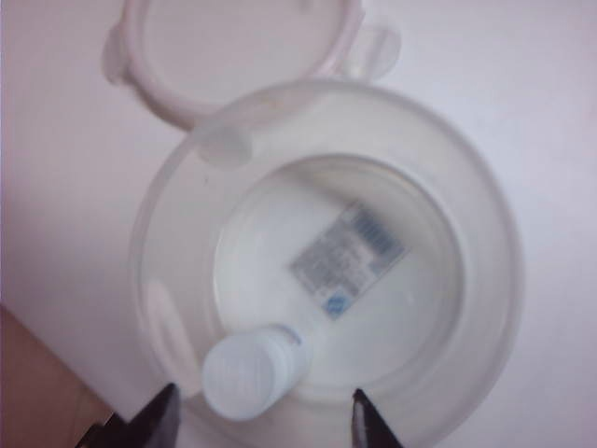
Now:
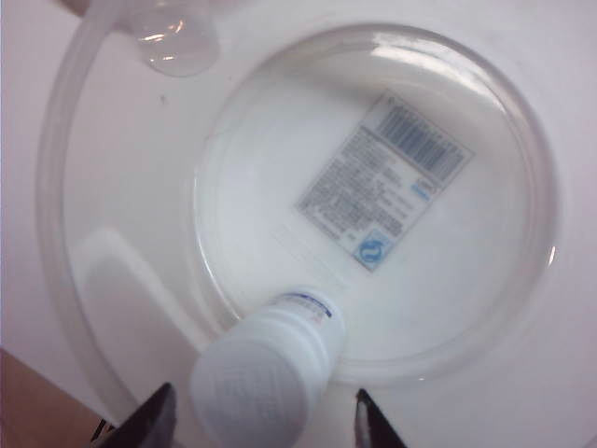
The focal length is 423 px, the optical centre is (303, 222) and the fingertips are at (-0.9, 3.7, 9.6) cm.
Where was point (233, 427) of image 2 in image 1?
[226, 394]
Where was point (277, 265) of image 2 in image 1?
[267, 306]
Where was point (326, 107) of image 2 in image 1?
[316, 203]
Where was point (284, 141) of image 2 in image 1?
[285, 221]
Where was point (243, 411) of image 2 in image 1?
[234, 385]
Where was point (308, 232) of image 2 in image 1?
[293, 286]
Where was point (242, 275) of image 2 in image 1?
[241, 310]
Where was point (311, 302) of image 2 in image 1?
[288, 333]
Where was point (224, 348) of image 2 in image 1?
[227, 345]
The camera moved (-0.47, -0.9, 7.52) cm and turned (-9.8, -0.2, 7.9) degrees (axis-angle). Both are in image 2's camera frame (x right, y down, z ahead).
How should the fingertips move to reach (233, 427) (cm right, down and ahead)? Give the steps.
In image 1: (226, 394)
Lens distortion: small
Corrected for the turn = (226, 394) rotated by (9.8, 0.2, -7.9) degrees = (250, 323)
Shift in y = 323 - 427 = -104 px
Pixels from centre = 323 - 222 = 101 px
Depth = (focal length × move down - pixels from centre × move ahead) / shift = (423 × (-0.9) - 101 × 7.52) / (-104) = (-380.7 - 759.52) / (-104) = -1140.22 / (-104) = 11.0 cm
Right of the camera = (x - centre x) × depth / focal length = (233 - 303) × 11.0 / 423 = -1.8 cm
Down from the camera = (y - centre y) × depth / focal length = (427 - 222) × 11.0 / 423 = 5.3 cm
Offset = (right, down, depth) - fingertips = (-1.8, 5.3, 11.0) - (-0.9, 3.7, 9.6) = (-0.9, 1.6, 1.4) cm
Between the fingers? no
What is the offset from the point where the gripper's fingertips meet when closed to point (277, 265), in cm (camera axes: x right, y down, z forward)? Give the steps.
In image 1: (267, 306)
Lens distortion: small
Corrected for the turn = (267, 306) rotated by (9.8, 0.2, -7.9) degrees = (276, 237)
Shift in y = 237 - 265 = -28 px
Pixels from centre = 237 - 222 = 15 px
Depth = (focal length × move down - pixels from centre × move ahead) / shift = (423 × (-0.9) - 15 × 7.52) / (-28) = (-380.7 - 112.8) / (-28) = -493.5 / (-28) = 17.6 cm
Right of the camera = (x - centre x) × depth / focal length = (277 - 303) × 17.6 / 423 = -1.1 cm
Down from the camera = (y - centre y) × depth / focal length = (265 - 222) × 17.6 / 423 = 1.8 cm
Offset = (right, down, depth) - fingertips = (-1.1, 1.8, 17.6) - (-0.9, 3.7, 9.6) = (-0.2, -1.9, 8.0) cm
Between the fingers? no
